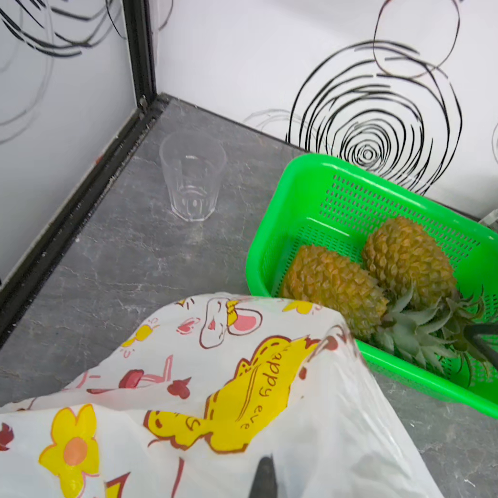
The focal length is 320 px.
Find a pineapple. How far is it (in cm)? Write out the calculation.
Pixel: (404, 258)
Edge pixels: (377, 229), (441, 299)
Size in pixels = √((441 - 377)² + (299 - 229)²) = 95 px
True size ≈ 12.0 cm
Depth = focal length · true size / size in pixels = 320 · 12.0 / 95 = 40.4 cm
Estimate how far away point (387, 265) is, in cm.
43.6
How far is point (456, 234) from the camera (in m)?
0.487
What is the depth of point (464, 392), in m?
0.342
